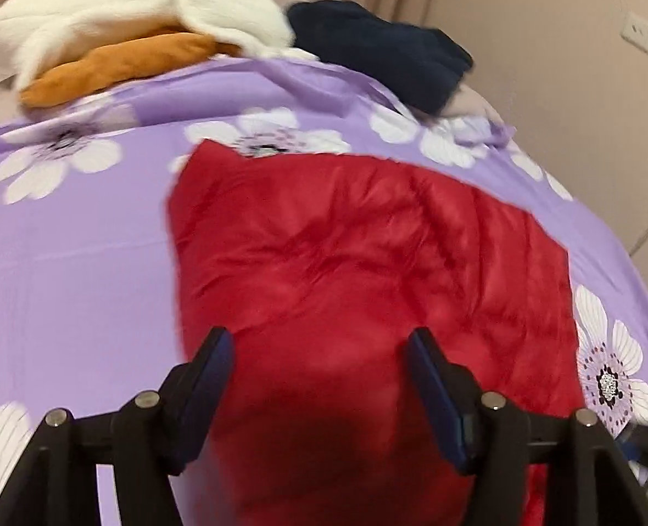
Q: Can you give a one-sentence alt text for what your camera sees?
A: Two black gripper fingers hover over a shiny red quilted item spread on a purple floral bed cover.
Q: Can you measure the spot at pixel (101,238) to the purple flowered bedsheet at (38,272)? (Unit: m) A rough figure will do. Digits only.
A: 0.07
Q: Which is the more distant of the purple flowered bedsheet at (38,272) and the spot at pixel (212,19)?
A: spot at pixel (212,19)
Q: What depth does the camera see the spot at pixel (62,240) at? (Unit: m) A rough figure will do. Digits only.
A: 0.25
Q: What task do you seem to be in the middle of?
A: Folding or laying out fabric
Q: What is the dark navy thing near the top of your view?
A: A bundle of dark fabric
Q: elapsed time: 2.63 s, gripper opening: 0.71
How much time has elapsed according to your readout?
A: The elapsed time is 2.63 s.
